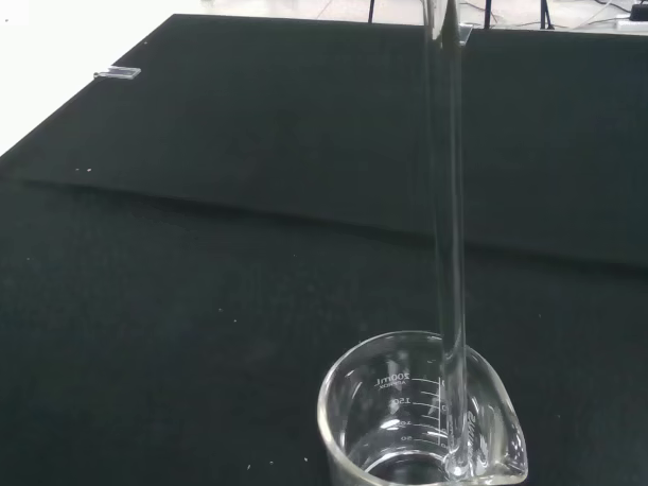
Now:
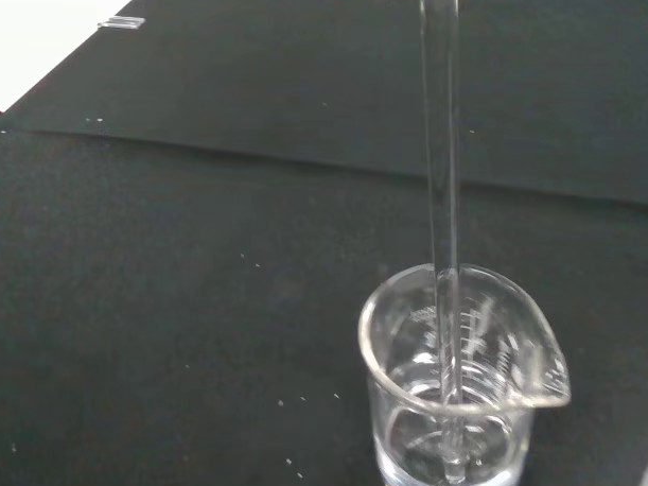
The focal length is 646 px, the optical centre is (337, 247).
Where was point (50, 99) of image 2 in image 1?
[42, 149]
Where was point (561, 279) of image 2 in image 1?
[541, 342]
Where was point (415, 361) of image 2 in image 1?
[383, 428]
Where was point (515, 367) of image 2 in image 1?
[482, 438]
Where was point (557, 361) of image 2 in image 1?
[517, 436]
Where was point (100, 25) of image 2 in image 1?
[96, 75]
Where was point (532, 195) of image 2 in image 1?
[515, 254]
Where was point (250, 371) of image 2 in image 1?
[219, 434]
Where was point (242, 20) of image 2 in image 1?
[236, 74]
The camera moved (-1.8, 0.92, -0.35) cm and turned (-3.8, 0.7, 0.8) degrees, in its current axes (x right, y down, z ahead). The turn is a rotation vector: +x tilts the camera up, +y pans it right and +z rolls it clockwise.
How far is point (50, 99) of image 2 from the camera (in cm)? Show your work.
Match in image 1: (42, 149)
Lens distortion: small
Without the rotation = (42, 149) rotated by (3.8, -0.7, -0.8) degrees = (27, 108)
Shift in x = 27 - 50 = -23 px
Pixels from centre = 27 - 337 = -310 px
Depth = (focal length · move right - pixels from centre · move ahead) / shift = (646 · (-1.8) - (-310) · (-0.35)) / (-23) = (-1162.8 - 108.5) / (-23) = -1271.3 / (-23) = 55.3 cm
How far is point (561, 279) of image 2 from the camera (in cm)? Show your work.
Match in image 1: (541, 342)
Lens distortion: small
Without the rotation = (541, 342) rotated by (3.8, -0.7, -0.8) degrees = (532, 296)
Shift in x = 532 - 561 = -29 px
Pixels from centre = 532 - 337 = 195 px
Depth = (focal length · move right - pixels from centre · move ahead) / shift = (646 · (-1.8) - 195 · (-0.35)) / (-29) = (-1162.8 - (-68.25)) / (-29) = -1094.55 / (-29) = 37.7 cm
